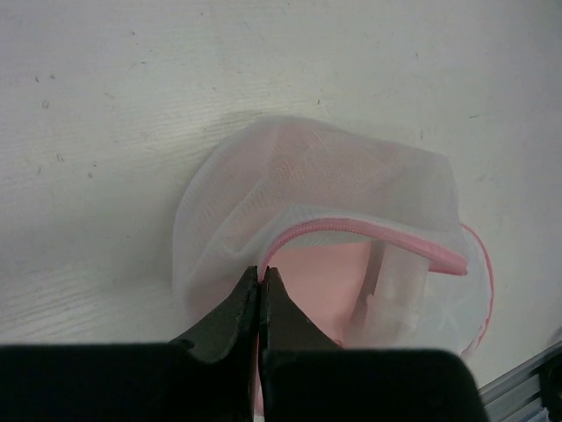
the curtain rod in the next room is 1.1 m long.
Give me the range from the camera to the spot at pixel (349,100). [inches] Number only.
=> 10.4
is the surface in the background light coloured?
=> yes, it's pale
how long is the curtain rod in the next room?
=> 1.1 m
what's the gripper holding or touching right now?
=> its fingers are at the pink edging of the whitish mesh item.
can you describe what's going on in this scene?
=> a thin, whitish mesh item with pink edging sits on a pale surface, with its opening partly showing. dark gripper fingers reach in from the bottom of the view. there are some small dark specks on the surface and a metallic-looking edge at the lower right.
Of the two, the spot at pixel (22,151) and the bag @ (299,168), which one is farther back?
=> bag @ (299,168)
